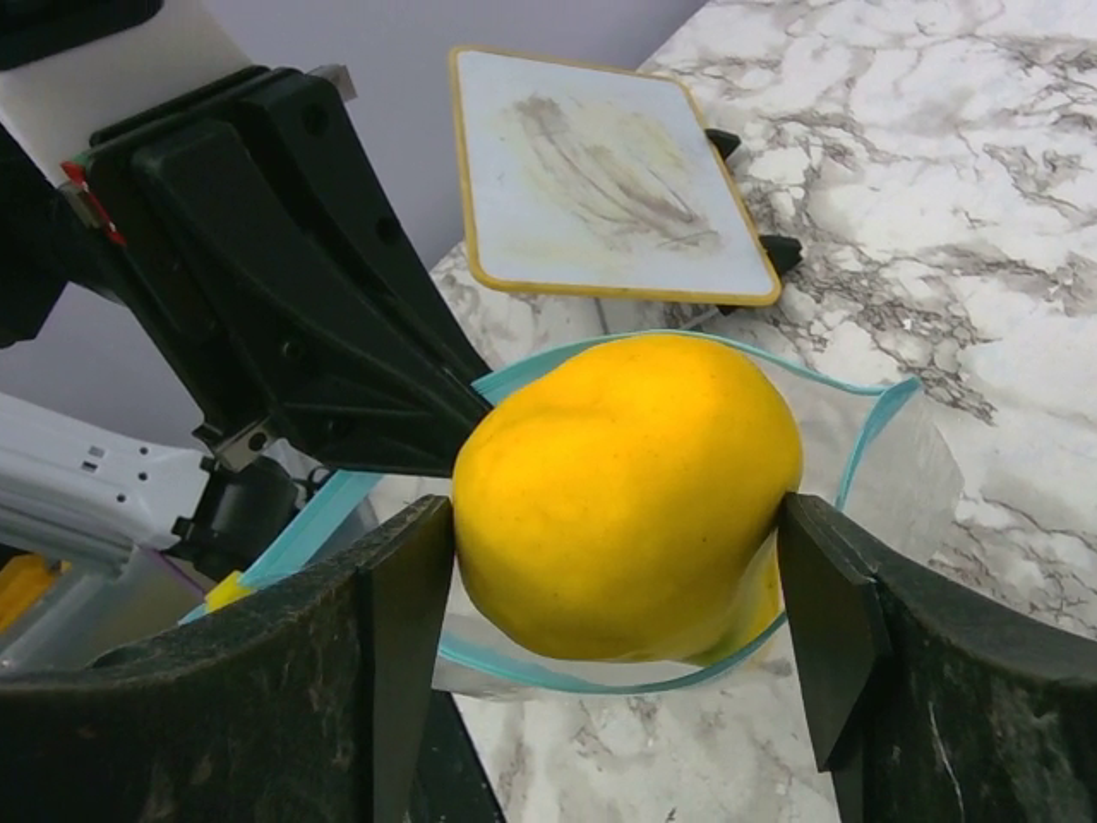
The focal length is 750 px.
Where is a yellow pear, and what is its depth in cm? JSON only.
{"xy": [629, 467], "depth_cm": 12.5}
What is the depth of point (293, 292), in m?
0.181
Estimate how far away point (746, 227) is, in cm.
55.2
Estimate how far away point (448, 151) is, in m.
0.767
